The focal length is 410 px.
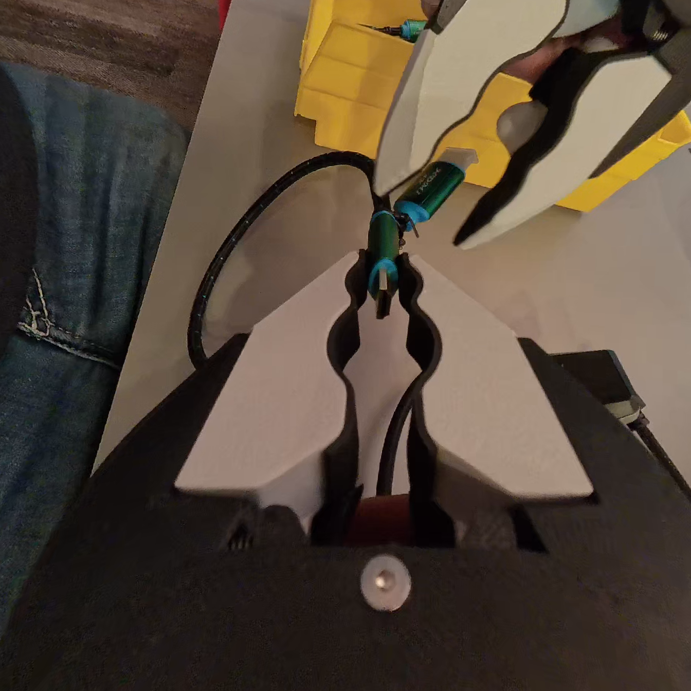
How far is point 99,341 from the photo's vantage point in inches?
10.45

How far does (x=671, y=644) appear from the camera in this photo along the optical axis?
0.151 ft

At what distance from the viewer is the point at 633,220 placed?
382mm

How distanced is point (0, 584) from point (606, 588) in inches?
9.93

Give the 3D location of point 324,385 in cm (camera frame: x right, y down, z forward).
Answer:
(-0.4, 0.7, 8.4)

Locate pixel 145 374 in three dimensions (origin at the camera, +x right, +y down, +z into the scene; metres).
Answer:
(-0.100, 0.012, 0.226)

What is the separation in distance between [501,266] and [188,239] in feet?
0.745

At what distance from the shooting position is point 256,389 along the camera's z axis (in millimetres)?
84

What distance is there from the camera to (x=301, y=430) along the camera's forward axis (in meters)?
0.076

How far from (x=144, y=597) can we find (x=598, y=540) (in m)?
0.059

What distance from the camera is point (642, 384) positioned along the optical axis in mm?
301

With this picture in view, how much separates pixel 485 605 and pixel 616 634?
14mm

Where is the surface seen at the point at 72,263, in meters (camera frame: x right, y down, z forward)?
(-0.159, -0.051, 0.256)

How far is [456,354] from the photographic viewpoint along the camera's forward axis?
0.089m

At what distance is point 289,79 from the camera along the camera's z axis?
0.343m

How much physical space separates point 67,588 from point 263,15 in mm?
471

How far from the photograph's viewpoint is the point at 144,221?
288mm

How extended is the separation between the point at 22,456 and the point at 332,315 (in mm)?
204
